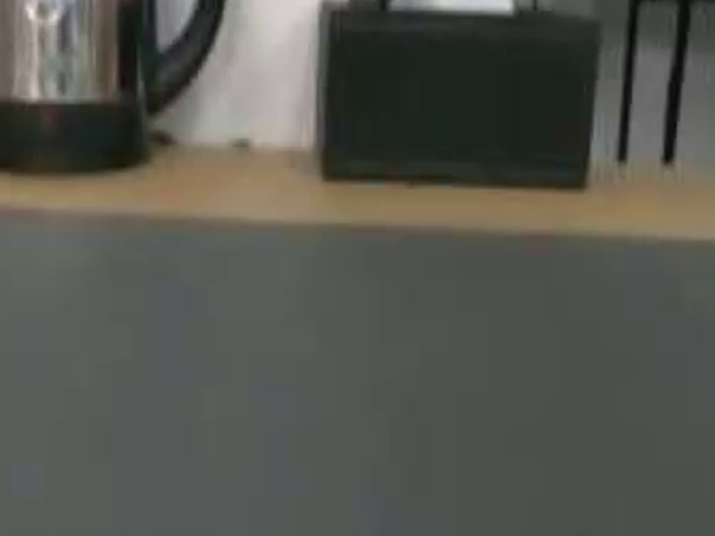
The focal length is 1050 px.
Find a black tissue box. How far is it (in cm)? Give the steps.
Location: (430, 94)
Opposite edges: (320, 90), (592, 101)
Apparent size = √((592 − 320)² + (101 − 90)²) = 272 px
True size ≈ 19.9 cm
Distance from the camera = focal length × true size / apparent size = 1050 × 19.9 / 272 = 76.8 cm
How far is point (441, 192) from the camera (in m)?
0.749
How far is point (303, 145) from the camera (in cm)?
87.9
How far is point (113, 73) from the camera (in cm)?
74.8
